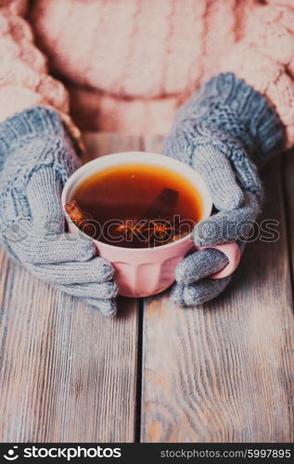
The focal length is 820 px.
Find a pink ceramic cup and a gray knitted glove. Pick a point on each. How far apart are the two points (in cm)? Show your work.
Pink ceramic cup: pixel (143, 261), depth ~ 57.2 cm
Gray knitted glove: pixel (225, 170), depth ~ 62.2 cm
Gap in the image plane ~ 9.2 cm
Depth gap = 62.2 - 57.2 = 5.0 cm
Distance = sqrt(gap in the image plane**2 + depth gap**2) = sqrt(9.2**2 + 5.0**2) = 10.5 cm
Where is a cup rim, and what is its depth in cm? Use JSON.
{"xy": [148, 158], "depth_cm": 62.2}
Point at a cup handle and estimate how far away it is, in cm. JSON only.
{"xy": [230, 255], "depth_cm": 59.9}
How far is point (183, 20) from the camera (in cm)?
70.4
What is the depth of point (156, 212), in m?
0.60
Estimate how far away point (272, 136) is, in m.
0.70
